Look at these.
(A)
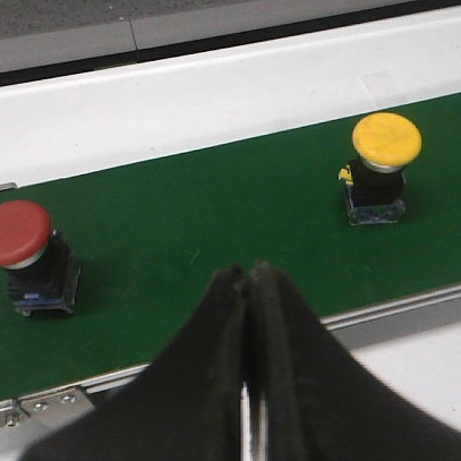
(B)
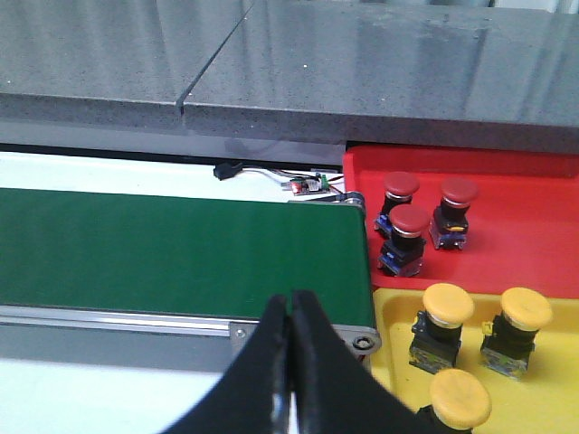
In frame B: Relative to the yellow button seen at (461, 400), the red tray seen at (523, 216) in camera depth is farther.
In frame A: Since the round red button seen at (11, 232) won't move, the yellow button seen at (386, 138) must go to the left in the image to meet it.
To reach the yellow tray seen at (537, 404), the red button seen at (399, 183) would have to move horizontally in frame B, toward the right.
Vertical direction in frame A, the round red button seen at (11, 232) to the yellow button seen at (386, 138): up.
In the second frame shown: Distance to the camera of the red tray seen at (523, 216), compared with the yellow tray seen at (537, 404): farther.
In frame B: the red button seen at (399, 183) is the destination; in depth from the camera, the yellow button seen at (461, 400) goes farther
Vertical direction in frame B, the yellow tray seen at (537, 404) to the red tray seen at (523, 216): up.
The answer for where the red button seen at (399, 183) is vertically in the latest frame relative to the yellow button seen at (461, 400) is up.
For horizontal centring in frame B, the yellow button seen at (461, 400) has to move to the left.
